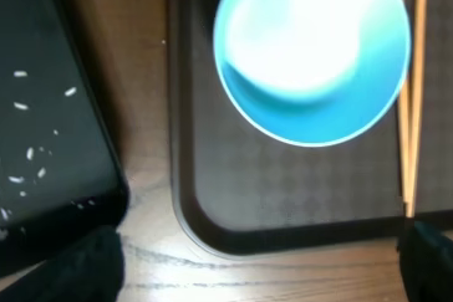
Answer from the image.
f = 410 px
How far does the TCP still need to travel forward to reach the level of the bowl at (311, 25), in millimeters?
roughly 200 millimeters
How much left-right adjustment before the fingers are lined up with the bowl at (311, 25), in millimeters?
right: 37 millimeters
